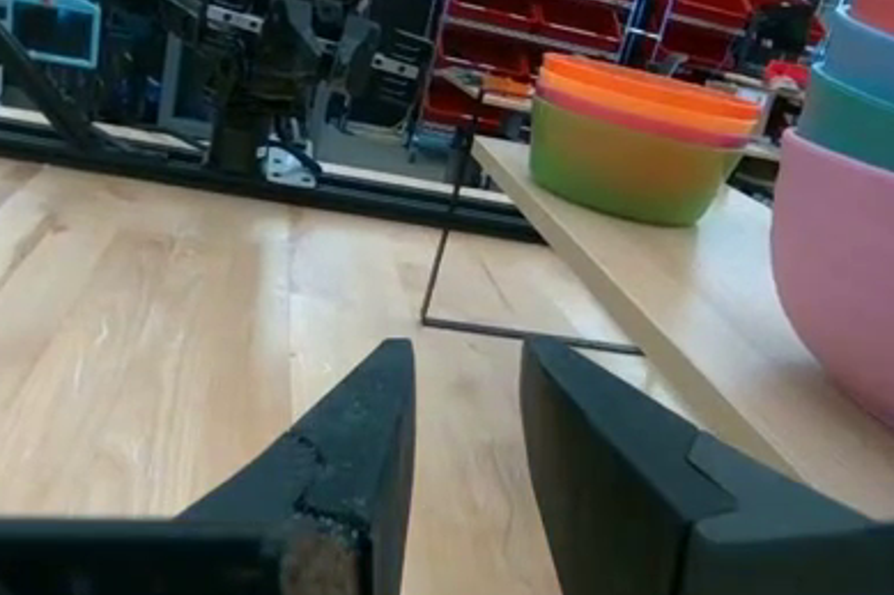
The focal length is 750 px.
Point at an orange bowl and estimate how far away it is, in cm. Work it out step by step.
Pixel: (621, 83)
Endpoints: (544, 70), (759, 108)
Span in pixels = sqrt((759 - 544)**2 + (108 - 70)**2) = 218 px
Actual span ~ 11.0 cm
Depth = focal length * actual span / span in pixels = 750 * 11.0 / 218 = 37.8 cm
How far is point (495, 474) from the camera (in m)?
0.40
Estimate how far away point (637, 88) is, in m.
0.38
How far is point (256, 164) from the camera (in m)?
0.75
